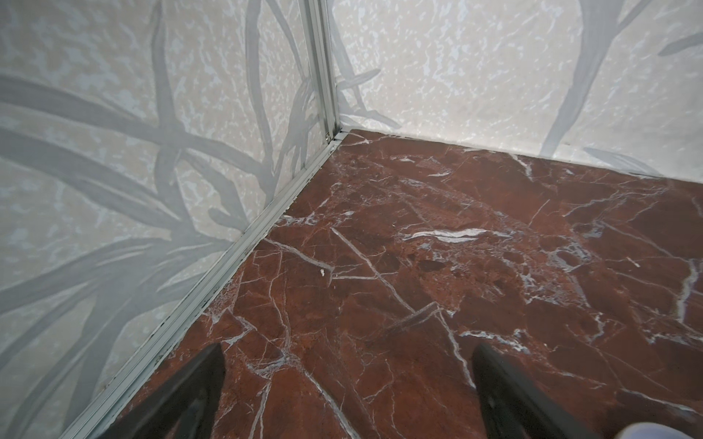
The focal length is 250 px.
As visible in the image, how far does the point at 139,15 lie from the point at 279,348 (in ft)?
1.04

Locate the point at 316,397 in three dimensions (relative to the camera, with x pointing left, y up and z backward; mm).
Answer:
(28, -139, -204)

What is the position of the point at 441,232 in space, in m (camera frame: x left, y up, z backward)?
(-0.112, -0.016, -0.302)

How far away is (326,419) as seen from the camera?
19.3 cm

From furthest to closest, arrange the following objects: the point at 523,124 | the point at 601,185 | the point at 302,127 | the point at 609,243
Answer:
the point at 302,127, the point at 523,124, the point at 601,185, the point at 609,243

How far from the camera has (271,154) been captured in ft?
1.37

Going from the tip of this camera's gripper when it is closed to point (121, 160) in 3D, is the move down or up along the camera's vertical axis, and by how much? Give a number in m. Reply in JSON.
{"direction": "up", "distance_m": 0.103}

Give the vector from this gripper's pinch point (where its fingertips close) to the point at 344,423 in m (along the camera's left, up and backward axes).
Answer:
(0.004, -0.099, -0.096)

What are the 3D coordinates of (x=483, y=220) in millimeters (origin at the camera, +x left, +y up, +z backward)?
(-166, -3, -307)

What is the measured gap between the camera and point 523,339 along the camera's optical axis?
0.708 ft

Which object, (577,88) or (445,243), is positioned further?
(577,88)

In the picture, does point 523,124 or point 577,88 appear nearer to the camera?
point 577,88

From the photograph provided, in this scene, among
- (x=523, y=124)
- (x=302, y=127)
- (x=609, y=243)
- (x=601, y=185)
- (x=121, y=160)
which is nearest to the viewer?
(x=121, y=160)

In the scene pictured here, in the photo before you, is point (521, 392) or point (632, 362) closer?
point (521, 392)

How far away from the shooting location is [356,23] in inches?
15.91

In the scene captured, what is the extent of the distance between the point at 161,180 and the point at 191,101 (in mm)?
91

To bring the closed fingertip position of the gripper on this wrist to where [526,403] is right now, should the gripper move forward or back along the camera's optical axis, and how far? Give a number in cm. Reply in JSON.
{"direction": "back", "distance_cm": 2.9}

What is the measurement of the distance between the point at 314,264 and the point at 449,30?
1.197 ft

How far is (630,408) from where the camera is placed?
18.0cm

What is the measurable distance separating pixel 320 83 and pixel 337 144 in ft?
0.35

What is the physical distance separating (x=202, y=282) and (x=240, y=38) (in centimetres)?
31.0

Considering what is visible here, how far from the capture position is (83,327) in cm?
24.2

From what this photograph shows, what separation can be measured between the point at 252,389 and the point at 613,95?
53.3 centimetres

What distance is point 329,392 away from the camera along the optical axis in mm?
205

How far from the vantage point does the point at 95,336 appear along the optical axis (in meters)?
0.25

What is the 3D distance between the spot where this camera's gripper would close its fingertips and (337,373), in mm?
141

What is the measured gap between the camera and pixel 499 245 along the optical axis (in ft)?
0.92
